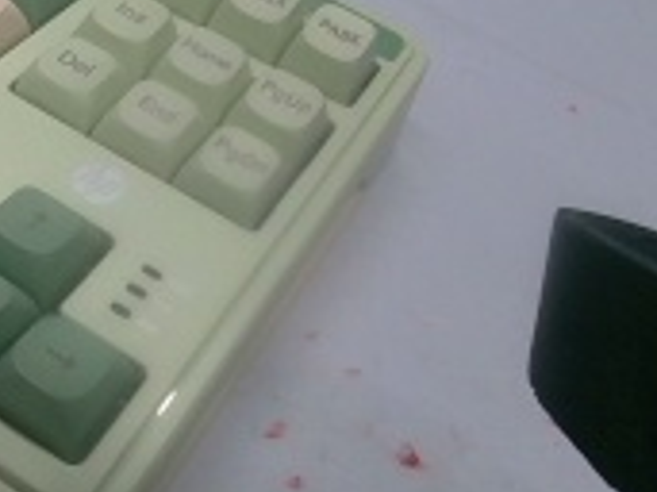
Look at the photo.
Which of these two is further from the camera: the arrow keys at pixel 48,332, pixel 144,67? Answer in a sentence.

In terms of distance to the camera, between the arrow keys at pixel 48,332 and pixel 144,67 the larger belongs to pixel 144,67.

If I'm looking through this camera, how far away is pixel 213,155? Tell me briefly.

Along the camera's viewing axis, pixel 213,155 is 15.8 centimeters out.

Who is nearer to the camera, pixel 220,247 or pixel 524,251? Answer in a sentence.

Of pixel 524,251 and pixel 220,247, the one nearer the lens is pixel 220,247.

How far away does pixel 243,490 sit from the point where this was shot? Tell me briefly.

From the lens, pixel 243,490 is about 15.1 centimeters away.

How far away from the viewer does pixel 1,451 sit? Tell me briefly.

Measured from the camera, pixel 1,451 is 11.4 centimeters away.

